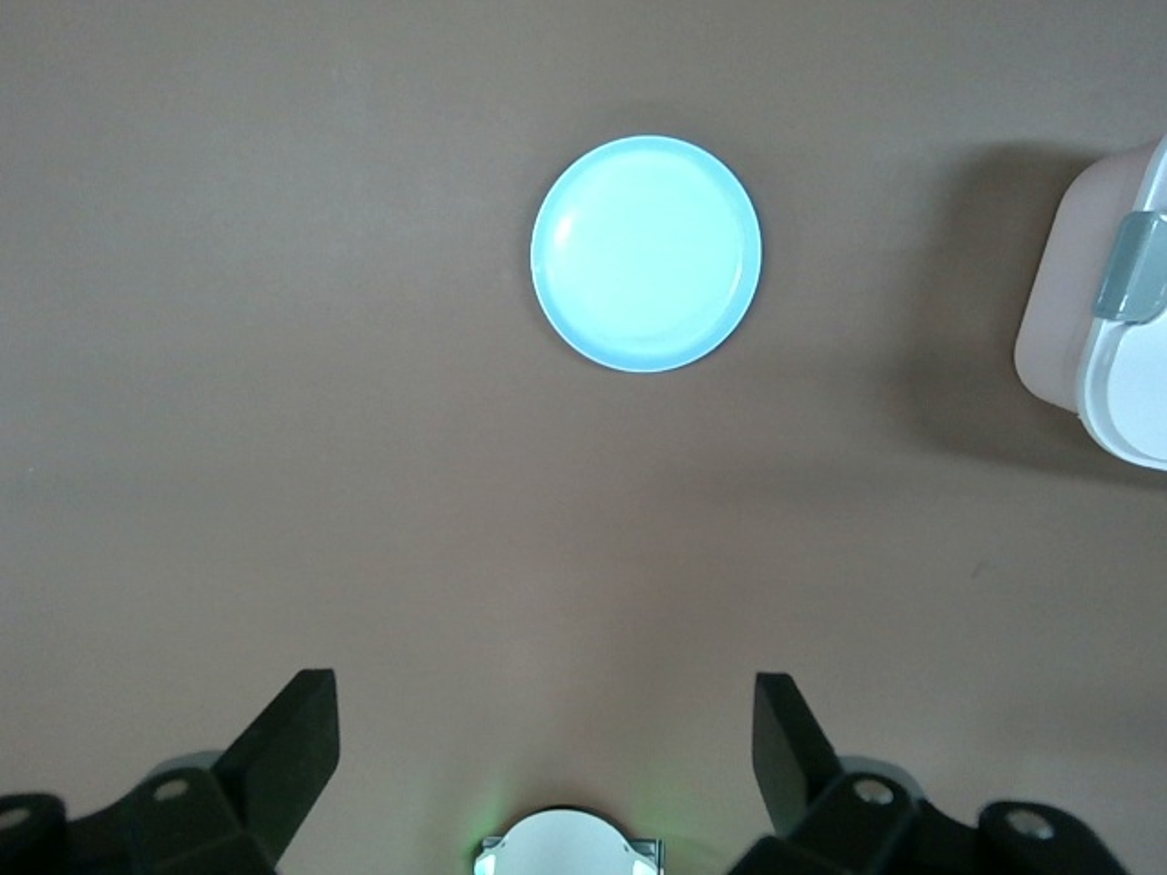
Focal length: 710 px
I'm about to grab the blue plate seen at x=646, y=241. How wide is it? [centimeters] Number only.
18.6
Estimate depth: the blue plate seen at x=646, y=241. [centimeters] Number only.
57.8
